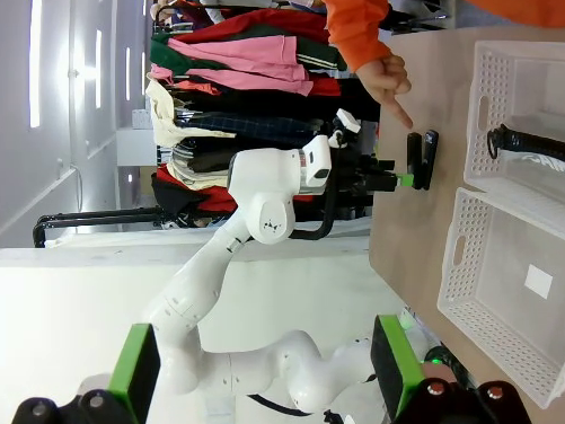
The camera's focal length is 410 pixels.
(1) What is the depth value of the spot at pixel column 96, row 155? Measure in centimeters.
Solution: 496.8cm
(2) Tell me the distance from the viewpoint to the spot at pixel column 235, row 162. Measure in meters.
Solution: 0.715m
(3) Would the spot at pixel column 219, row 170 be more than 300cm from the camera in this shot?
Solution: no
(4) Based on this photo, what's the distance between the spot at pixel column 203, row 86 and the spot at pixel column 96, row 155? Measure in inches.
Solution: 149.7in
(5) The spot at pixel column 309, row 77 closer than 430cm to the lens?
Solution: yes
